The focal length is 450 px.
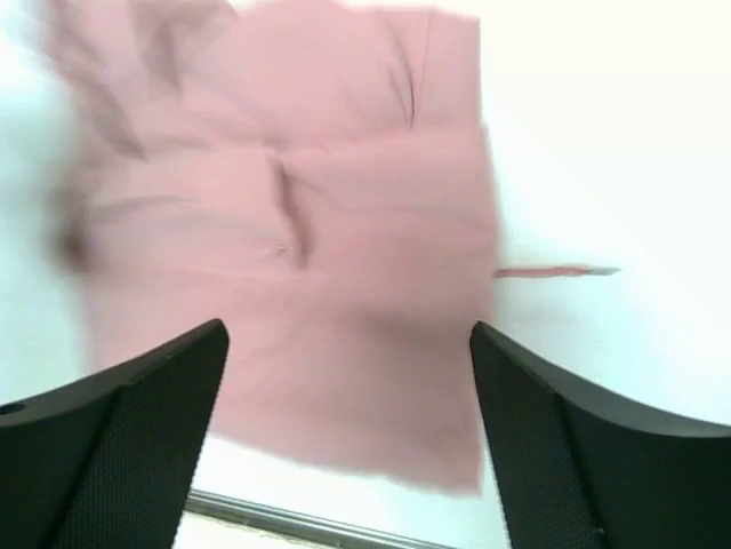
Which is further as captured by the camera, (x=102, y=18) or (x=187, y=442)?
(x=102, y=18)

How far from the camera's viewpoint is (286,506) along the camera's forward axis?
1.349ft

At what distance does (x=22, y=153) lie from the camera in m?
0.357

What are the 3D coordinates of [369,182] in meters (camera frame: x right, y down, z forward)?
(0.002, -0.063, 0.284)

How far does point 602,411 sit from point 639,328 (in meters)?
0.256

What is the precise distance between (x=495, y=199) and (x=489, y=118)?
50 millimetres

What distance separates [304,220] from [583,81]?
0.190 meters

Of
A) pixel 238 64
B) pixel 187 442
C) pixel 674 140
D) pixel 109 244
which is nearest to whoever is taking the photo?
pixel 187 442

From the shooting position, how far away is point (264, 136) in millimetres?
300

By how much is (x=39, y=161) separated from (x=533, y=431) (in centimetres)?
41.6

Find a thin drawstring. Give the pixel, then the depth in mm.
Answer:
(554, 272), 294 mm

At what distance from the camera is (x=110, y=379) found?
0.310 feet

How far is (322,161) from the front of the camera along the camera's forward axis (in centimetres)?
29.1

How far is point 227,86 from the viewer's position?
302 mm

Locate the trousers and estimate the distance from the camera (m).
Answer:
(308, 252), 0.314 m

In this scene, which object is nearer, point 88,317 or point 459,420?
point 459,420

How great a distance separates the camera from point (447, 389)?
30.7cm

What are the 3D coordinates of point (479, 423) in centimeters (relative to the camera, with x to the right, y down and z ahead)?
(7.8, 9.8, 30.8)

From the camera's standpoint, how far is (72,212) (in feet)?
1.183
